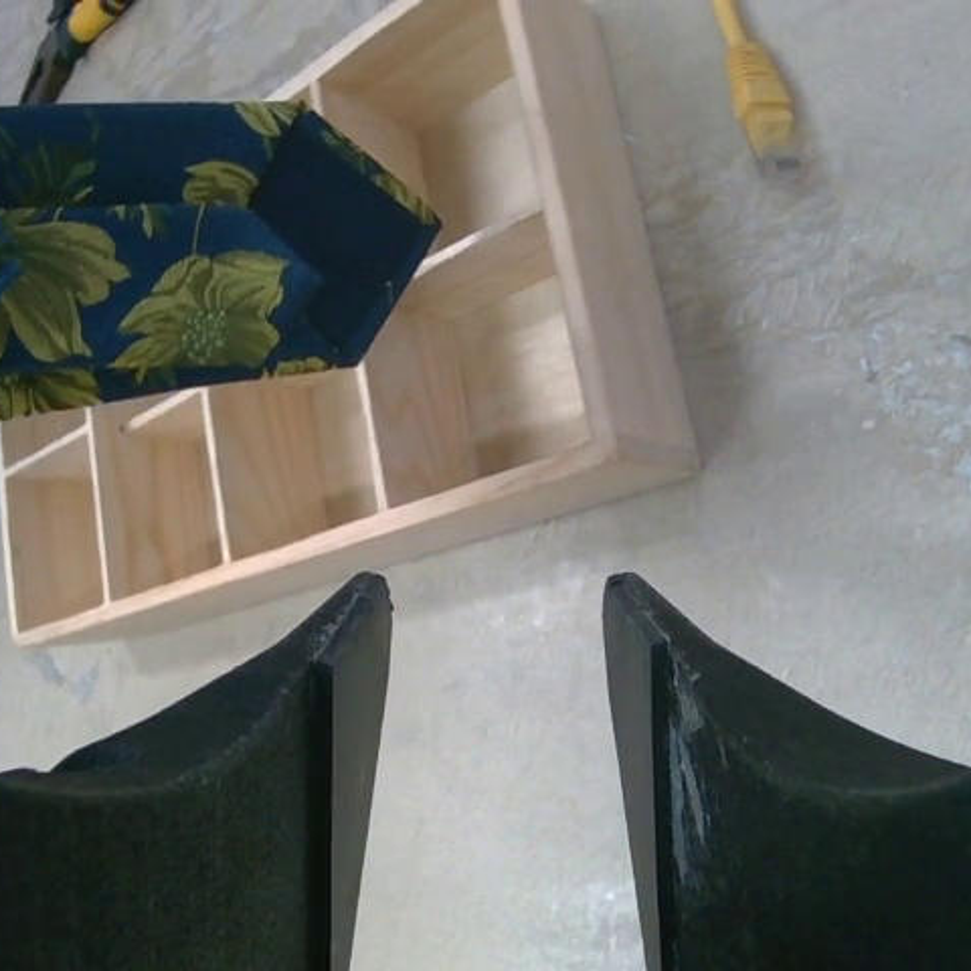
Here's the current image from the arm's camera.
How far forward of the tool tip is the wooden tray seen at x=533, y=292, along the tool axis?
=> Close to 0.160 meters.
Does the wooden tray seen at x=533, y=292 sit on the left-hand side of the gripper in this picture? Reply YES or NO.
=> NO.
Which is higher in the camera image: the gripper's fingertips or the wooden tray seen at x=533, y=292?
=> In the camera image, the wooden tray seen at x=533, y=292 appears higher than the gripper's fingertips.
